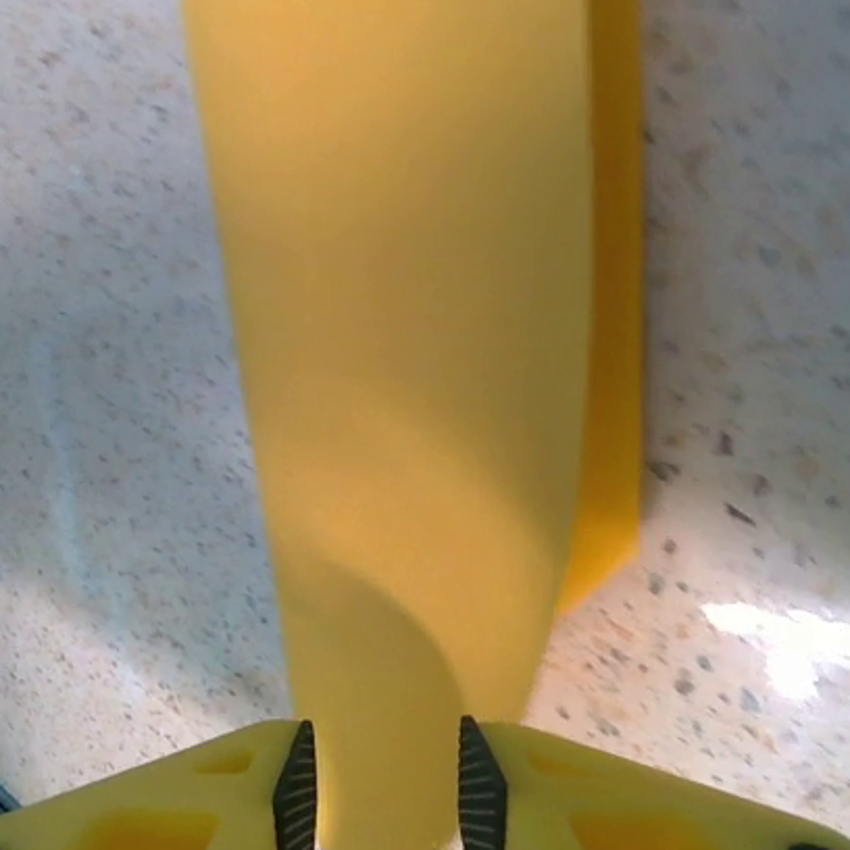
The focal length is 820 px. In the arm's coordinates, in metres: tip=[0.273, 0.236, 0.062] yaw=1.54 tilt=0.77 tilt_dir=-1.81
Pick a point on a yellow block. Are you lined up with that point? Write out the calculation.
Yellow block: pixel (411, 130)
Going straight down, the gripper lands at: (619, 595)
Error right in the image ≈ -0.039 m
Error up in the image ≈ 0.071 m
Image right, in the arm's axes = (cos(yaw), sin(yaw)) = (cos(1.54), sin(1.54)) = (0.031, 1.000)
Image up, in the arm's axes = (-sin(yaw), cos(yaw)) = (-1.000, 0.031)
Move = error right × image right + error up × image up = -0.039 × (0.031, 1.000) + 0.071 × (-1.000, 0.031) = (-0.072, -0.037) m
Target = tip + move = (0.273, 0.236) + (-0.072, -0.037) = (0.201, 0.199) m
Length of the move = √((-0.072)² + (-0.037)²) = 0.081 m
Lined up (within 0.02 m)? 0.081 ≥ 0.02, so no
